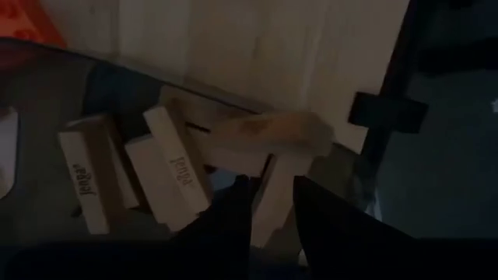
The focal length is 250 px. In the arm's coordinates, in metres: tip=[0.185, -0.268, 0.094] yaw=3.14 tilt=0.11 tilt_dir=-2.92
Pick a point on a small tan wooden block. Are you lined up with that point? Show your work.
Small tan wooden block: at (173, 213)
Where the gripper would land: (250, 127)
Gap right in the picture ≈ -0.061 m
Gap up in the picture ≈ -0.056 m
Picture right, in the arm's axes = (cos(yaw), sin(yaw)) = (cos(3.14), sin(3.14)) = (-1.000, 0.002)
Picture up, in the arm's axes = (-sin(yaw), cos(yaw)) = (-0.002, -1.000)
Move = gap right × picture right + gap up × picture up = -0.061 × (-1.000, 0.002) + (-0.056) × (-0.002, -1.000) = (0.061, 0.056) m
New position = tip + move = (0.185, -0.268) + (0.061, 0.056) = (0.246, -0.212) m
Length of the move = √(0.061² + 0.056²) = 0.083 m
Lined up (within 0.02 m)? 0.083 ≥ 0.02, so no
